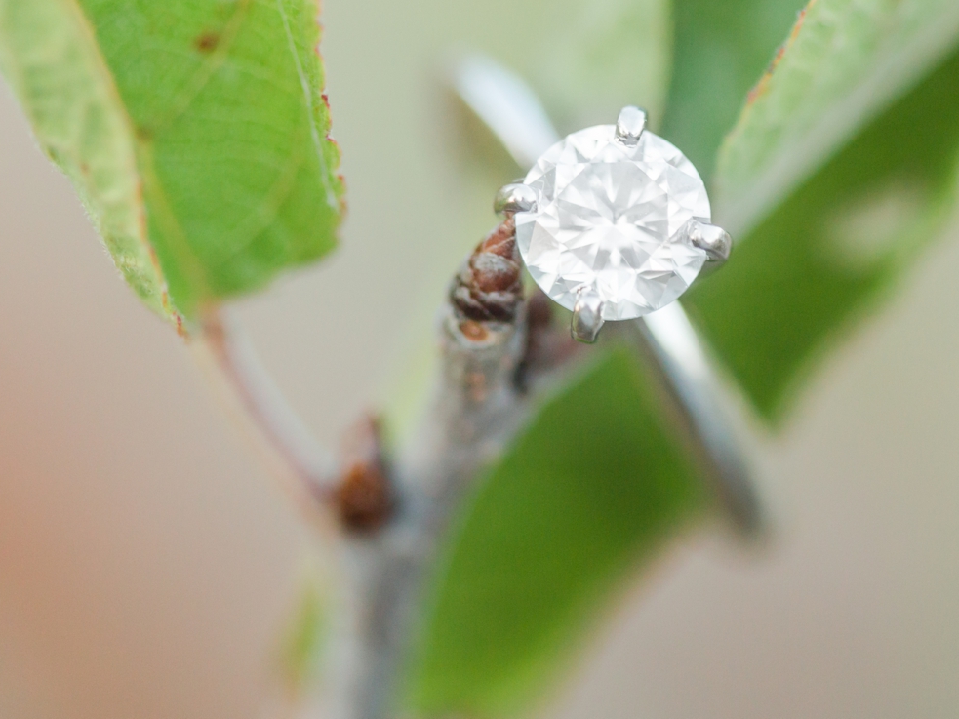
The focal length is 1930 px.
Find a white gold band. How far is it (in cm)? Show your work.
Pixel: (656, 329)
Edge pixels: (475, 56), (765, 526)
Size in the image = sqrt((765 - 475)^2 + (526 - 56)^2) = 552 px
Real size ≈ 2.0 cm
Depth = focal length * real size / size in the image = 1930 * 2.0 / 552 = 7.0 cm
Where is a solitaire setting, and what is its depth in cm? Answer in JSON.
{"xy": [612, 222], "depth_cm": 5.8}
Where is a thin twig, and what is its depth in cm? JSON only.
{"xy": [270, 415], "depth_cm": 6.8}
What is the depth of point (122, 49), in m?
0.059
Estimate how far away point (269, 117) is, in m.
0.060
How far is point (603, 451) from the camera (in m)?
0.080
